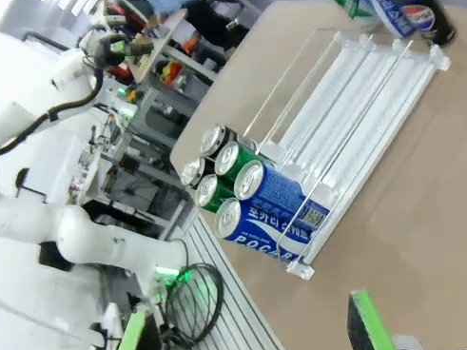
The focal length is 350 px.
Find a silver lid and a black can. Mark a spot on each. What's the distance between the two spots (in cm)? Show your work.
Silver lid: at (229, 213), depth ≈ 42.5 cm
Black can: at (423, 10), depth ≈ 38.9 cm
Difference across the image ≈ 37.9 cm
Depth difference = 42.5 − 38.9 = 3.6 cm
Distance = √(difference across the image² + depth difference²) = √(37.9² + 3.6²) = 38.1 cm
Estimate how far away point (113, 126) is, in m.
2.552
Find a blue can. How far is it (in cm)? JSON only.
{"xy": [394, 16], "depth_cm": 46.6}
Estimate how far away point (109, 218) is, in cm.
280.0
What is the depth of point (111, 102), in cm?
224.4
